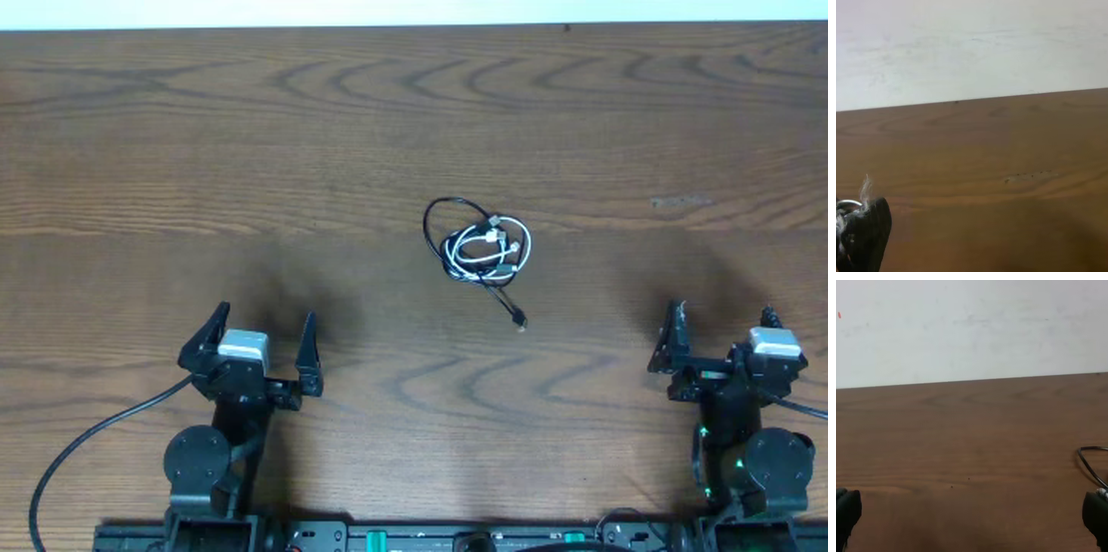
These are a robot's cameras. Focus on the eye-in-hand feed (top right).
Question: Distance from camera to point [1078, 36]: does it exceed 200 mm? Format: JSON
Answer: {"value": true}

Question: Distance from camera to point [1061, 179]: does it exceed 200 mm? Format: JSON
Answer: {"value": true}

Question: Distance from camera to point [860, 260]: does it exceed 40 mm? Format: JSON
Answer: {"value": true}

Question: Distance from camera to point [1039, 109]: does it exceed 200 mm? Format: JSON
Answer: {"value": true}

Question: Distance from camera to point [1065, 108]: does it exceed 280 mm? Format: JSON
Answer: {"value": true}

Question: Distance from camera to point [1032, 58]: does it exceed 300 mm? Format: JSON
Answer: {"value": true}

